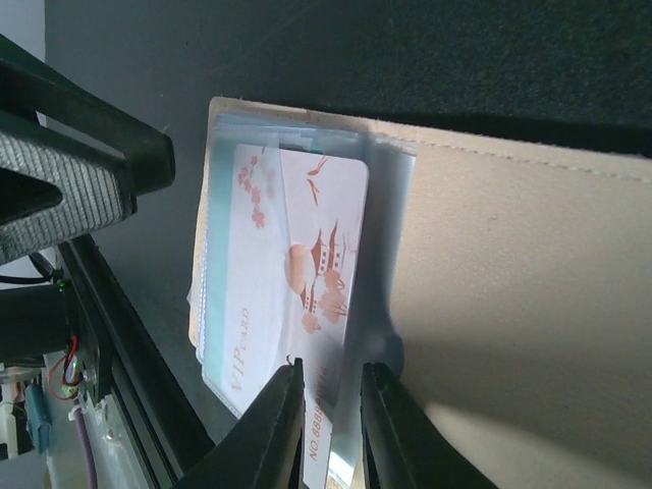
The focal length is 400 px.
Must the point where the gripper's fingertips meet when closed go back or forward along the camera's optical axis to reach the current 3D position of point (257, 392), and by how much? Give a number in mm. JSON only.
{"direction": "forward", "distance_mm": 22}

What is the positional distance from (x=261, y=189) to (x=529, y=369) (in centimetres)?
7.6

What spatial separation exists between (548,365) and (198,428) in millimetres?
183

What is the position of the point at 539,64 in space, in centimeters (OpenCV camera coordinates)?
(3.8, -3.2, 6.9)

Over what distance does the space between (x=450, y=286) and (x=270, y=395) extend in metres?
0.040

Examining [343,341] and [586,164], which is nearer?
[586,164]

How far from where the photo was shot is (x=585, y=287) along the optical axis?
61 millimetres

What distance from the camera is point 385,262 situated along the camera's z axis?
88 millimetres

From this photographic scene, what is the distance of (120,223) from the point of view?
0.272 m

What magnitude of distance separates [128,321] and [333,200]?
0.812 ft

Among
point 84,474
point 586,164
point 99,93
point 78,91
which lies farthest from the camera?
point 84,474

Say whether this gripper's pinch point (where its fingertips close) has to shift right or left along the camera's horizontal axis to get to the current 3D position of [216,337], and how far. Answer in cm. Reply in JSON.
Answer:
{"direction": "left", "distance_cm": 3.9}

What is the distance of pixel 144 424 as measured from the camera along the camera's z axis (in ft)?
0.826

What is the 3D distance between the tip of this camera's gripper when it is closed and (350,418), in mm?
10

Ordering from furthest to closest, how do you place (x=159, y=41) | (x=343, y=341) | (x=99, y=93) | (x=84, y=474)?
(x=84, y=474)
(x=99, y=93)
(x=159, y=41)
(x=343, y=341)

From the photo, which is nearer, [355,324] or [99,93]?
[355,324]

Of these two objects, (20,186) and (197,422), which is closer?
(20,186)

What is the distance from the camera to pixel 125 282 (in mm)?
273

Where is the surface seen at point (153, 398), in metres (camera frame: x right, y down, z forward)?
(-0.103, 0.093, 0.241)

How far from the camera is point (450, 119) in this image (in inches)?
3.25

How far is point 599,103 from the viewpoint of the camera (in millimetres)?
63

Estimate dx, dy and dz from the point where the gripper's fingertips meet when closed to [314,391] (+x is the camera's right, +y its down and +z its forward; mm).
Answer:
(-5, 3, 4)

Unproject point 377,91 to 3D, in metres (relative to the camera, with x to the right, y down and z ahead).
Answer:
(0.013, -0.038, 0.097)

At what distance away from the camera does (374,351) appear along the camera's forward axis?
94 millimetres

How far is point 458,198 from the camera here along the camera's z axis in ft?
0.249

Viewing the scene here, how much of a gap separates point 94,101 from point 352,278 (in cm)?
9.6

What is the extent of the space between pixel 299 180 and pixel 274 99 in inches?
1.78
